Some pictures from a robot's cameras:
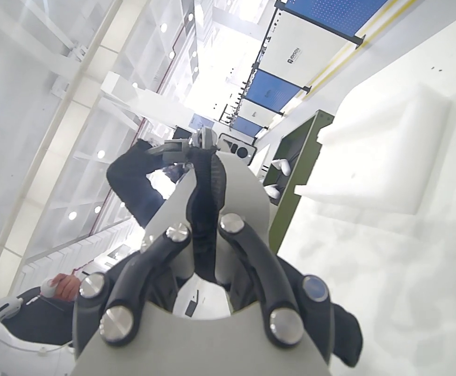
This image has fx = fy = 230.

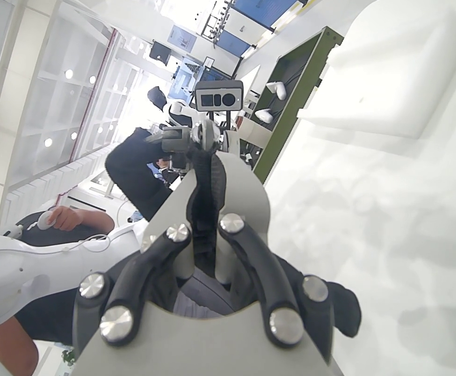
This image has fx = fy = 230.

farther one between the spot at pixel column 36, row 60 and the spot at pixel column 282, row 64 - the spot at pixel column 36, row 60
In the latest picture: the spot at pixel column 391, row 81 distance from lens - 1.2 feet
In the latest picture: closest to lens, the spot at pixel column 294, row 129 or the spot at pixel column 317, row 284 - the spot at pixel column 317, row 284
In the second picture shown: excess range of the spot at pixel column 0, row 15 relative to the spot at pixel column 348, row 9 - 2.0 feet
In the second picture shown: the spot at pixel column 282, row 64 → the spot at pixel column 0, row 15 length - 15.7 feet
